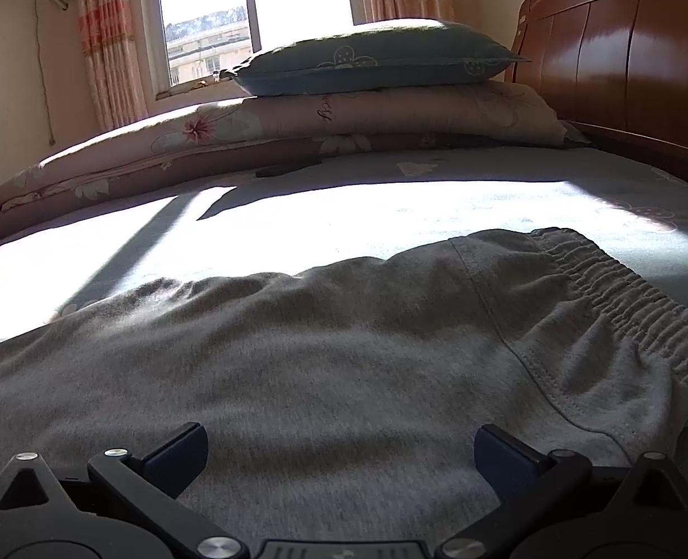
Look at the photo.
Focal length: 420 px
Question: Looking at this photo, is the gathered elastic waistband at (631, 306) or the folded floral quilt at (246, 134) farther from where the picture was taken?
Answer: folded floral quilt

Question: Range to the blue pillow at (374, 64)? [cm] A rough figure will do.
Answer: 86

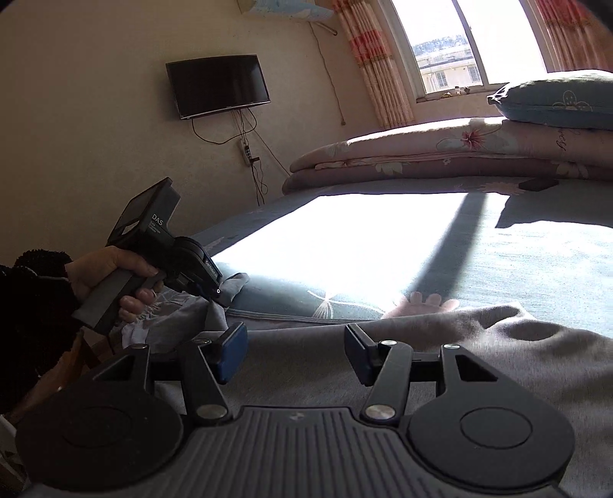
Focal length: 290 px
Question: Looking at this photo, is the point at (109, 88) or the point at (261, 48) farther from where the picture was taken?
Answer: point at (261, 48)

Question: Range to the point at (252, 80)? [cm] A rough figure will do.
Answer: 173

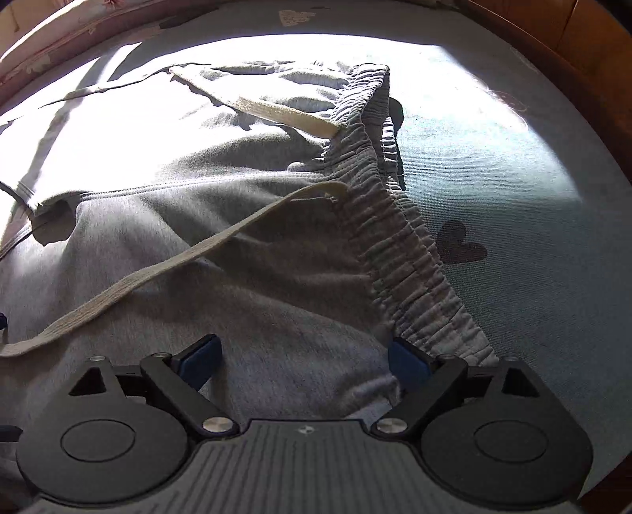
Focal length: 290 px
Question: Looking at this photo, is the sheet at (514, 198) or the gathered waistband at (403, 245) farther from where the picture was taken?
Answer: sheet

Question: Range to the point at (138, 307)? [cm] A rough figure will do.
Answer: 16

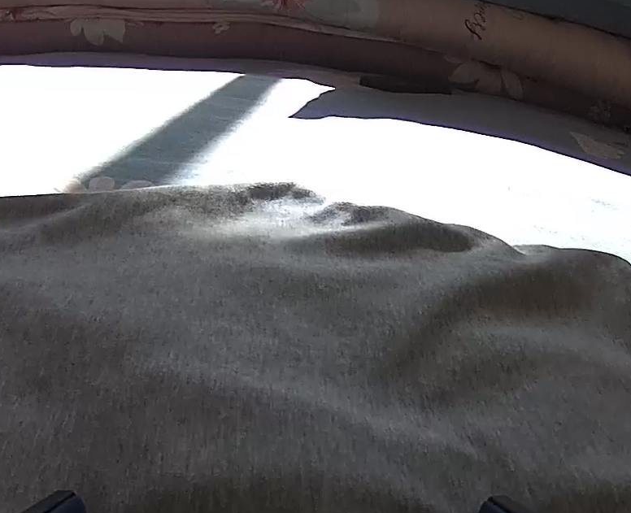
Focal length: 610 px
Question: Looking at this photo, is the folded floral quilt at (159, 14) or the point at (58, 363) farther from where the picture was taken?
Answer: folded floral quilt at (159, 14)

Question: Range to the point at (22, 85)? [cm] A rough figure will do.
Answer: 68

